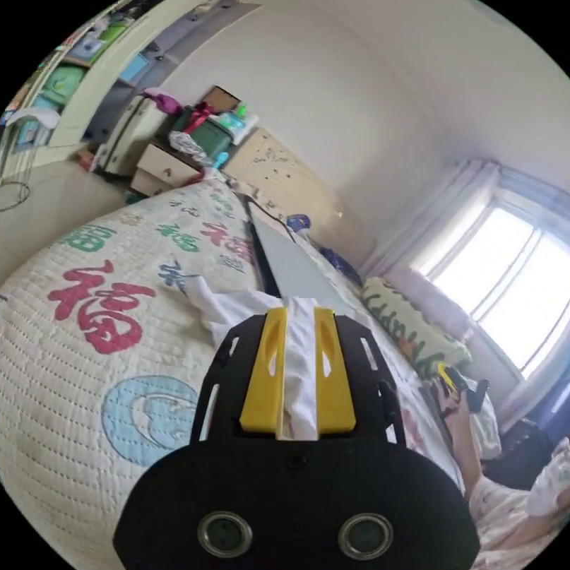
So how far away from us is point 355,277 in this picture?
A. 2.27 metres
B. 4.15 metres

A

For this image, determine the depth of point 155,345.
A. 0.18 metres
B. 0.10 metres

A

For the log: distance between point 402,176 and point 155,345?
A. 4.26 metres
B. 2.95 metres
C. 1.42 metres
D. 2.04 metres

B

